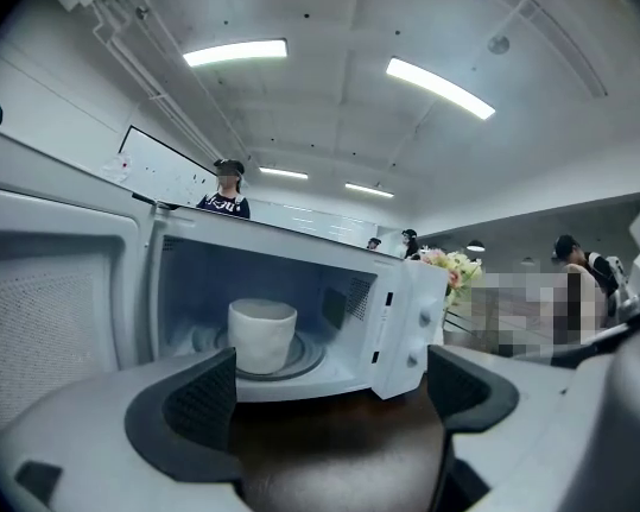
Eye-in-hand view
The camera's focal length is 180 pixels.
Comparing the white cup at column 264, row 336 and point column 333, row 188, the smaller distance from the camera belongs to the white cup at column 264, row 336.
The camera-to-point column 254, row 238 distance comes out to 0.2 meters.
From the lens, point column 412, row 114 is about 2.5 meters away.
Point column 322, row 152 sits 4.4 meters from the camera.
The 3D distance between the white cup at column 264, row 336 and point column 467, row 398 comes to 0.2 meters.
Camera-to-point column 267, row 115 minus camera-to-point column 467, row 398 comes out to 3.3 meters.
